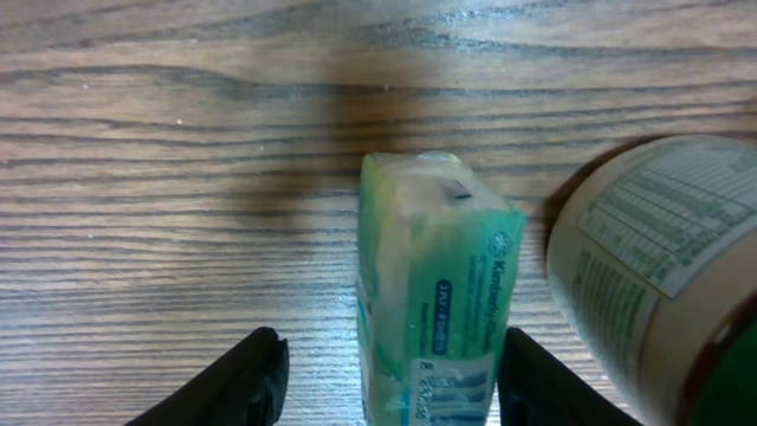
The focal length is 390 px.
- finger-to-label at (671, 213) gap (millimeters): 71
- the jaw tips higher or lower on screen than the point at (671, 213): lower
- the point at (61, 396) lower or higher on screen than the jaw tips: lower
